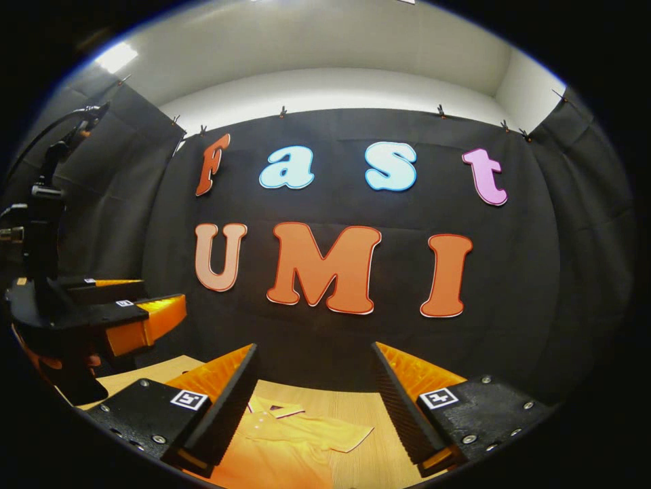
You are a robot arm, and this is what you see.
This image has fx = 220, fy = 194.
**Question:** does the spot at pixel (220,185) sit closer to the lens than the spot at pixel (234,110) does
(Y/N)
**Answer:** Y

**Question:** Checking: how far is the spot at pixel (383,302) from my camera right now?
**Answer:** ~65.4 cm

**Question:** Give me the range from the camera to the spot at pixel (188,128).
**Answer:** ~100.0 cm

